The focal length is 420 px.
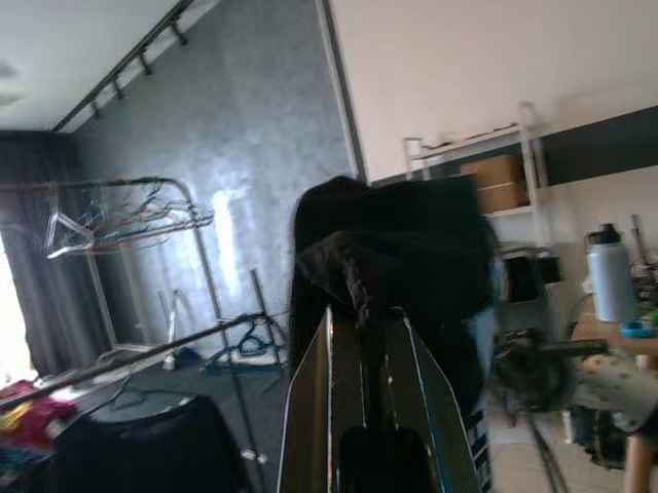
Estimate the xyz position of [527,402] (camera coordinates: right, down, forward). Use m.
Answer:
(0.154, 0.125, 0.323)

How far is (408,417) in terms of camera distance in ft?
0.23

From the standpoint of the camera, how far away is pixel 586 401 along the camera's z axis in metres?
0.38

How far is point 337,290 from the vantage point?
0.327 ft

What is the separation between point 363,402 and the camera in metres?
0.07

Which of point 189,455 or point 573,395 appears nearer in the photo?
point 573,395

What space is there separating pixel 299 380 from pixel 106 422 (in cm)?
98.6

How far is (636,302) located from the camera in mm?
1049

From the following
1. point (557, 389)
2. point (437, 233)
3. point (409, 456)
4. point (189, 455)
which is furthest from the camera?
point (189, 455)

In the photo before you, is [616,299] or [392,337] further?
[616,299]

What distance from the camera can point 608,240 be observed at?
104.9cm

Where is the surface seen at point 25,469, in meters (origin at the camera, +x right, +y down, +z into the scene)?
(-0.576, 0.427, 0.779)

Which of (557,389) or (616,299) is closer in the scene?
(557,389)

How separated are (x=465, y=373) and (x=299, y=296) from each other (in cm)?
5.3

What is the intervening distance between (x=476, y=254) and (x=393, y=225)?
28mm

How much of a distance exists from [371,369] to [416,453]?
1.6cm

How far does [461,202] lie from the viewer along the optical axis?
145 mm

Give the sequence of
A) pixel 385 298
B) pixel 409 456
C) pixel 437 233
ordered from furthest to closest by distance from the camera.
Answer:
1. pixel 437 233
2. pixel 385 298
3. pixel 409 456

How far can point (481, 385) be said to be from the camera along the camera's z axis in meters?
0.13

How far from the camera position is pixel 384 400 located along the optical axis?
0.238 ft

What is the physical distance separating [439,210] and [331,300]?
5.9cm

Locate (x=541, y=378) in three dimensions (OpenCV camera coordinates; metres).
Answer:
(0.162, 0.104, 0.318)

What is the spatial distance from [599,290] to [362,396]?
3.997ft
